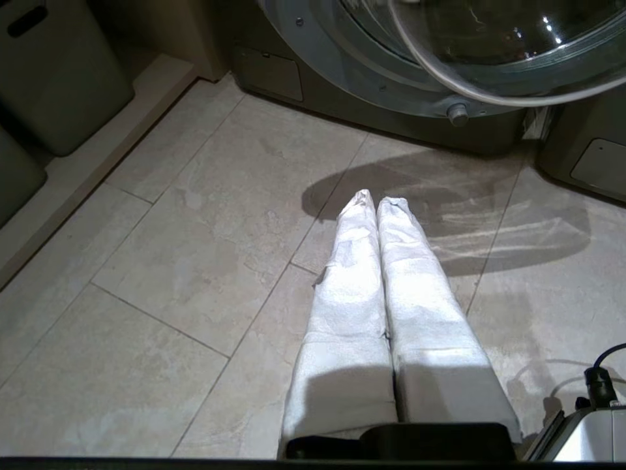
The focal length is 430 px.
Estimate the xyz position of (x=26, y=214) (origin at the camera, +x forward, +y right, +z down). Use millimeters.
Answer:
(884, -575, -41)

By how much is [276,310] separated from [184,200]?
32.7 cm

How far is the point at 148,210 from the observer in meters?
0.916

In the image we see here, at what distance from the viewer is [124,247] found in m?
0.874

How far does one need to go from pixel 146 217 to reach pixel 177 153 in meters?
0.176

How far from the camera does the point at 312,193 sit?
89.0cm

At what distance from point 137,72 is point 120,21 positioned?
12.6 centimetres

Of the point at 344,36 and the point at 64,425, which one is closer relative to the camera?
the point at 344,36

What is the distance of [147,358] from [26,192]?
437 millimetres

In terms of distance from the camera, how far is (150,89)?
104.0 cm

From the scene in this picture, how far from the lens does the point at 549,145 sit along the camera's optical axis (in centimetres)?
79.5

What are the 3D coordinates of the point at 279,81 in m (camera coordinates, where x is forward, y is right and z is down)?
(0.947, -0.073, -0.338)

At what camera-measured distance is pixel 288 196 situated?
0.893 meters

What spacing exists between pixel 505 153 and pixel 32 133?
0.959 m

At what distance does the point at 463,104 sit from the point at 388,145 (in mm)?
416

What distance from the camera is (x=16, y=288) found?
851mm

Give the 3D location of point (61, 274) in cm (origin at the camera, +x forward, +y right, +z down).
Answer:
(85.5, -49.0, 7.7)

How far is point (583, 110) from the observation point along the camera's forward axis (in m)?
0.680

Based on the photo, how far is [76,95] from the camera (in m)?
0.902

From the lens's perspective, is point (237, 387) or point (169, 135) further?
point (169, 135)

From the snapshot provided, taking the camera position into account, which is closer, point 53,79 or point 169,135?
point 53,79

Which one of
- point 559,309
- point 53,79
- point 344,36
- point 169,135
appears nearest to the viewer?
point 344,36

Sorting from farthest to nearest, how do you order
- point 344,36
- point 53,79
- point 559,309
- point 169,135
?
point 169,135
point 53,79
point 559,309
point 344,36
